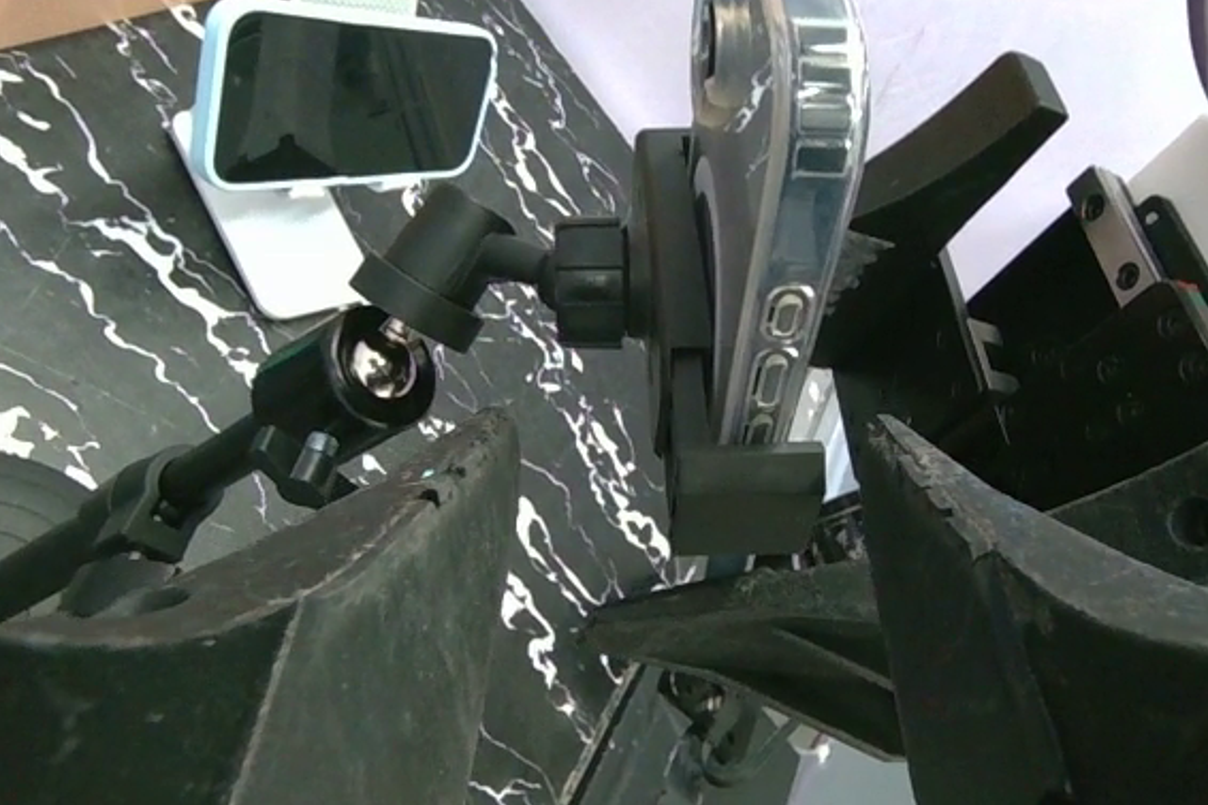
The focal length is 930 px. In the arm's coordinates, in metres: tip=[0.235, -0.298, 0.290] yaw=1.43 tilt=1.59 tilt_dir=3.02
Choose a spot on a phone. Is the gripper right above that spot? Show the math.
Phone: pixel (782, 97)
Spot straight below the gripper: (685, 428)
Gap right in the image ≈ -0.040 m, after correcting for the viewing angle (in raw pixels, the point is right of the landing spot)
Gap up in the image ≈ 0.000 m
Image right, in the arm's axes = (cos(yaw), sin(yaw)) = (cos(1.43), sin(1.43)) = (0.140, 0.990)
Image up, in the arm's axes = (-sin(yaw), cos(yaw)) = (-0.990, 0.140)
Move = gap right * image right + gap up * image up = -0.040 * (0.140, 0.990) + 0.000 * (-0.990, 0.140) = (-0.006, -0.040) m
Target = tip + move = (0.235, -0.298) + (-0.006, -0.040) = (0.229, -0.338) m
Distance to move = sqrt((-0.006)^2 + (-0.040)^2) = 0.040 m
Lined up (within 0.02 m)? 0.040 >= 0.02, so no
